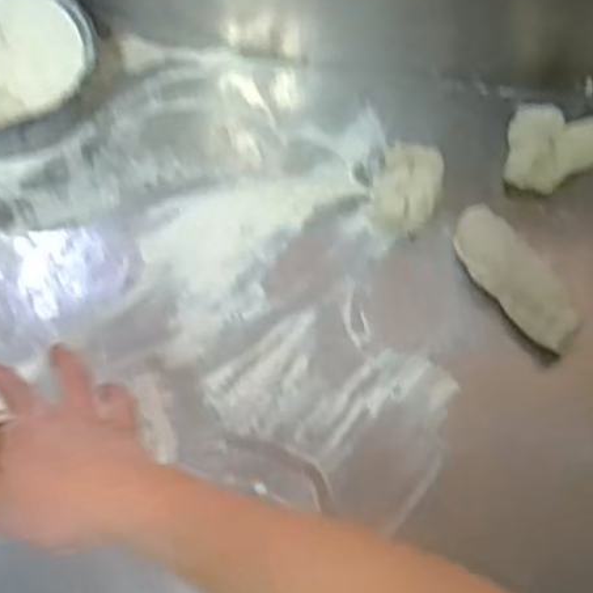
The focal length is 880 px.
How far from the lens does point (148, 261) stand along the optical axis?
2.437 ft

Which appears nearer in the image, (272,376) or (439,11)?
(272,376)

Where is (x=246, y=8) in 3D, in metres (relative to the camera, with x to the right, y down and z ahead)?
(-0.048, -0.273, 0.853)

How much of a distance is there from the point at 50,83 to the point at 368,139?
11.73 inches

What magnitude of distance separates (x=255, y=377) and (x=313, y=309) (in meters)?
0.076

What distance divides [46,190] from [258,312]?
8.79 inches

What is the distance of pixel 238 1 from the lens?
0.851m

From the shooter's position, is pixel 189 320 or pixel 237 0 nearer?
pixel 189 320

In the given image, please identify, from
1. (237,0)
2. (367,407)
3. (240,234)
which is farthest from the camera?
(237,0)

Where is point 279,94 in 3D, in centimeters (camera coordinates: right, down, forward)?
(-1.7, -19.4, 86.5)

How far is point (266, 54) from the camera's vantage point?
34.32 inches

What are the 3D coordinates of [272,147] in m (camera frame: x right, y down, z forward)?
(-0.023, -0.138, 0.830)

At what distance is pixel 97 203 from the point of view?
2.546 ft

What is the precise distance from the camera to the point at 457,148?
2.674 feet

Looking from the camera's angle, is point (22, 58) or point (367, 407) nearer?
point (367, 407)

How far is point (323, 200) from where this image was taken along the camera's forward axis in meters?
0.787

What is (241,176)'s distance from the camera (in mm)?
808

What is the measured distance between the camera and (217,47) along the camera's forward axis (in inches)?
34.27

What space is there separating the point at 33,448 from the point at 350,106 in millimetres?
518

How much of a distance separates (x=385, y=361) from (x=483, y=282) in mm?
109

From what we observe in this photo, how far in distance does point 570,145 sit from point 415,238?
16.2 centimetres

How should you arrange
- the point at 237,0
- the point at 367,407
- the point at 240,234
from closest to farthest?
the point at 367,407 → the point at 240,234 → the point at 237,0

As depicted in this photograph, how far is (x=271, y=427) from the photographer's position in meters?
0.679
